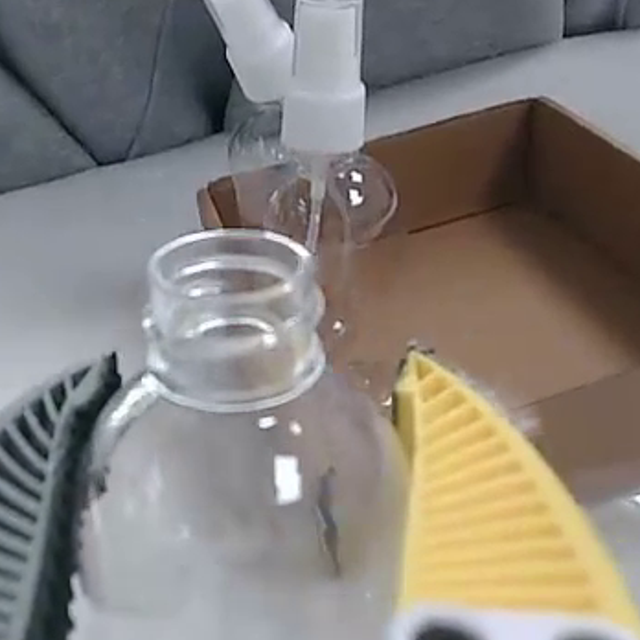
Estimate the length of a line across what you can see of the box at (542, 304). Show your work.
Real span ≈ 9.8 cm
Edge pixels: (491, 387), (634, 157)
Span in pixels = √((634 − 491)² + (387 − 157)²) = 271 px
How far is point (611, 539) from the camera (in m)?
0.233
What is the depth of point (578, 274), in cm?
32.7
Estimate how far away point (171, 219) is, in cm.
42.0
